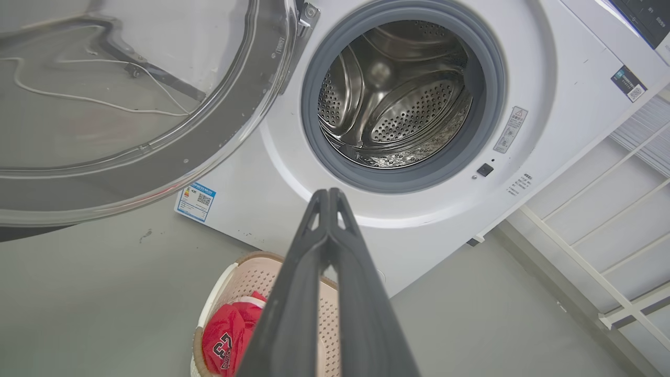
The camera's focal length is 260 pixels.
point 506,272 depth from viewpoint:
1.355 m
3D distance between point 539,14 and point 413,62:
0.422 m
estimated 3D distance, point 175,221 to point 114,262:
0.151 m
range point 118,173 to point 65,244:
0.387 m
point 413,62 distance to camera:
0.745 m
